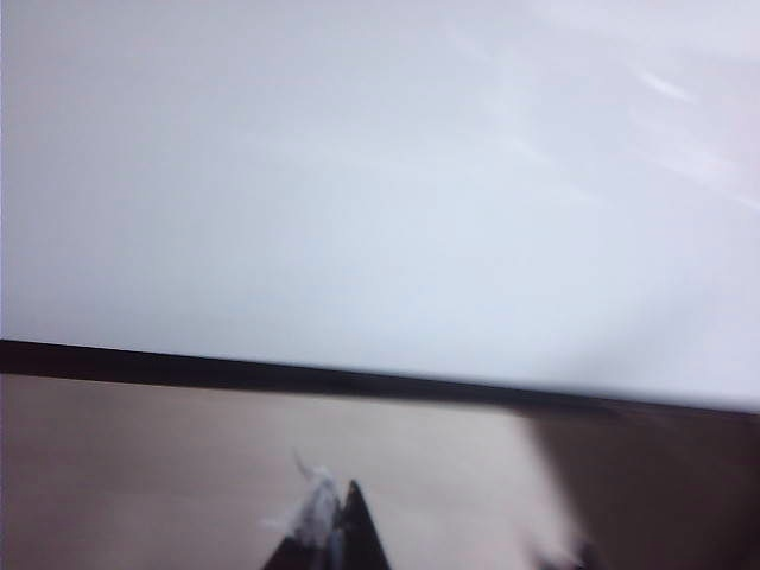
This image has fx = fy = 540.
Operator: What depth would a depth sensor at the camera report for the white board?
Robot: 18.0 in
